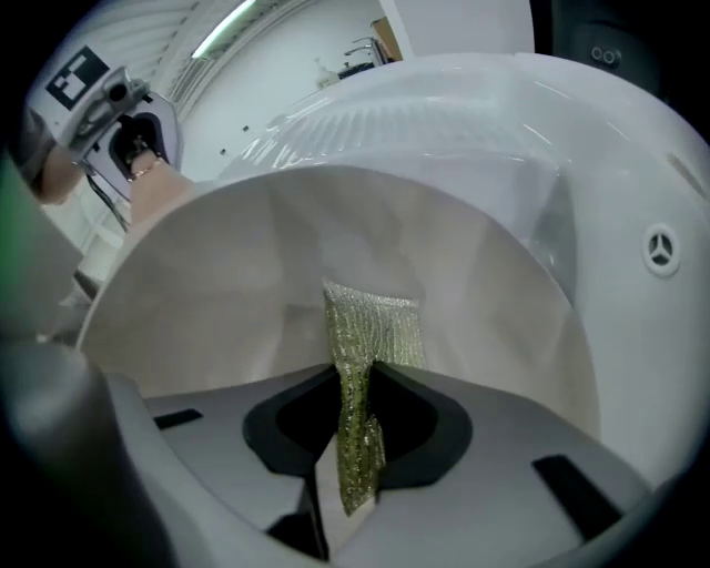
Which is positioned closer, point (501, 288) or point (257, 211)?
point (501, 288)

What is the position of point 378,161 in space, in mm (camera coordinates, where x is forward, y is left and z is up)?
(111, -16, 93)

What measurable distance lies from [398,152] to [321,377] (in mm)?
162

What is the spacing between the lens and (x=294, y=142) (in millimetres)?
164

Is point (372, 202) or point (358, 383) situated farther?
point (372, 202)

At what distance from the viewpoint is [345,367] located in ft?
0.31

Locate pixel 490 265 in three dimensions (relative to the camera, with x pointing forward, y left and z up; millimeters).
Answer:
(110, -103, 13)

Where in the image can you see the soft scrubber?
[376, 316]

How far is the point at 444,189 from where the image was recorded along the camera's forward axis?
10.7 centimetres

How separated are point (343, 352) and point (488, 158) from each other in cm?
16.9

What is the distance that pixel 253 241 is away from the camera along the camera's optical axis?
0.455ft

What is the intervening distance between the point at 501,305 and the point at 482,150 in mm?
121

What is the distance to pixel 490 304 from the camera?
4.32 inches

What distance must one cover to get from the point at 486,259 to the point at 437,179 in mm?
71

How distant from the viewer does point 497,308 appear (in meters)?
0.11

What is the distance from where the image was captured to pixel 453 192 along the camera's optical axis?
10.5 cm

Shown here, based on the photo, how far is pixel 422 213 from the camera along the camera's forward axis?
11.7 centimetres

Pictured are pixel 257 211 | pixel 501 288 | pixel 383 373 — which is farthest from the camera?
pixel 257 211
